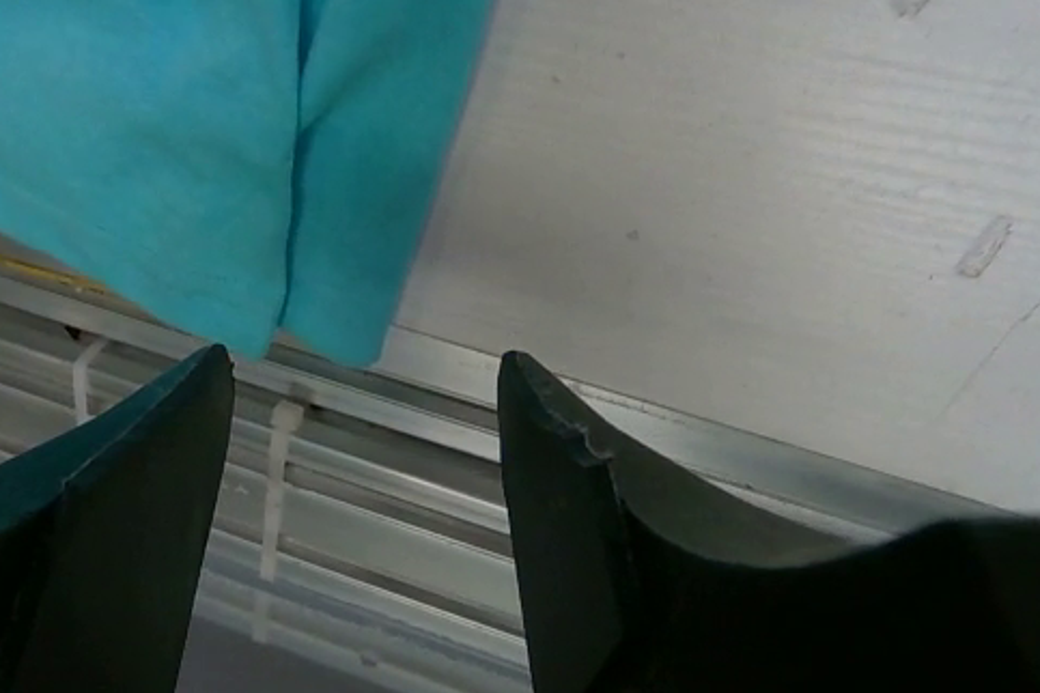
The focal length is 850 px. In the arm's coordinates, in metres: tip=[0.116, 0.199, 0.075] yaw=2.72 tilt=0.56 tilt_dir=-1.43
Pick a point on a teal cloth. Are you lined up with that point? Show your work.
Teal cloth: at (147, 7)
Going straight down, the gripper lands at: (453, 252)
Gap right in the picture: about -0.072 m
Gap up in the picture: about 0.054 m
Picture right, in the arm's axes = (cos(yaw), sin(yaw)) = (cos(2.72), sin(2.72)) = (-0.912, 0.409)
Picture up, in the arm's axes = (-sin(yaw), cos(yaw)) = (-0.409, -0.912)
Move = gap right * picture right + gap up * picture up = -0.072 * (-0.912, 0.409) + 0.054 * (-0.409, -0.912) = (0.044, -0.079) m
Target = tip + move = (0.116, 0.199) + (0.044, -0.079) = (0.160, 0.120) m
Length of the move = sqrt(0.044^2 + (-0.079)^2) = 0.090 m
Lined up (within 0.02 m)? 0.090 >= 0.02, so no
